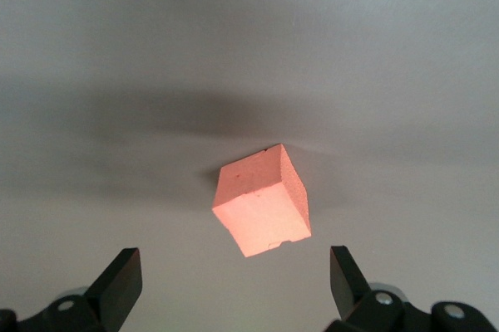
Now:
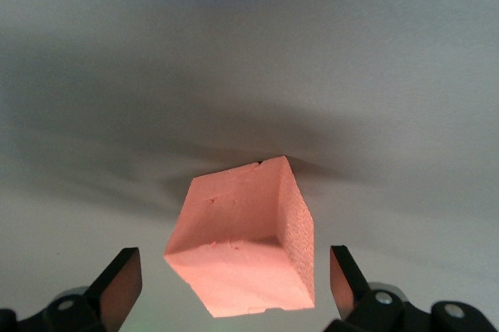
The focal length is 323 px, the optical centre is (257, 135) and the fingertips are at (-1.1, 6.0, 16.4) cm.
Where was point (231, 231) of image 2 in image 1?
[253, 188]
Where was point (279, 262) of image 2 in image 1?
[285, 203]
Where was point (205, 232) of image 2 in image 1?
[236, 191]
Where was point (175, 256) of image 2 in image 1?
[219, 207]
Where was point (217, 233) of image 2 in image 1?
[244, 190]
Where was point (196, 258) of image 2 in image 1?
[233, 207]
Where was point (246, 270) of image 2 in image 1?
[265, 212]
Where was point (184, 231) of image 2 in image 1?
[222, 193]
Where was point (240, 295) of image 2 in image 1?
[262, 233]
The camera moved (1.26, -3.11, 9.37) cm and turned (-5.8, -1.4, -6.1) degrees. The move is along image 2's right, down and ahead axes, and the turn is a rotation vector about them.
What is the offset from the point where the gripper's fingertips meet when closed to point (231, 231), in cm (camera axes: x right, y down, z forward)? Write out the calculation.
Match in image 1: (253, 188)
Lens distortion: small
With the camera's turn undone = (253, 188) rotated by (5.8, 1.4, 6.1) degrees = (257, 155)
Disparity in y = 155 − 231 = -76 px
Pixels from centre = 155 − 135 = 20 px
Depth = (focal length × move down − pixels from centre × move ahead) ÷ disparity = (323 × (-3.11) − 20 × 9.37) ÷ (-76) = (-1004.53 − 187.4) ÷ (-76) = -1191.93 ÷ (-76) = 15.7 cm
Right of the camera = (x − centre x) × depth ÷ focal length = (231 − 257) × 15.7 ÷ 323 = -1.3 cm
Down from the camera = (y − centre y) × depth ÷ focal length = (231 − 135) × 15.7 ÷ 323 = 4.7 cm
Offset = (right, down, depth) − fingertips = (-1.3, 4.7, 15.7) − (-1.1, 6.0, 16.4) = (-0.2, -1.3, -0.7) cm
Between the fingers? maybe
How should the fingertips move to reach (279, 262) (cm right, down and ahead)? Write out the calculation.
Match in image 1: (285, 203)
Lens distortion: small
With the camera's turn undone = (285, 203) rotated by (5.8, 1.4, 6.1) degrees = (287, 173)
Disparity in y = 173 − 262 = -89 px
Pixels from centre = 173 − 135 = 38 px
Depth = (focal length × move down − pixels from centre × move ahead) ÷ disparity = (323 × (-3.11) − 38 × 9.37) ÷ (-89) = (-1004.53 − 356.06) ÷ (-89) = -1360.59 ÷ (-89) = 15.3 cm
Right of the camera = (x − centre x) × depth ÷ focal length = (279 − 257) × 15.3 ÷ 323 = 1.0 cm
Down from the camera = (y − centre y) × depth ÷ focal length = (262 − 135) × 15.3 ÷ 323 = 6.0 cm
Offset = (right, down, depth) − fingertips = (1.0, 6.0, 15.3) − (-1.1, 6.0, 16.4) = (2.1, 0.0, -1.1) cm
Between the fingers? maybe
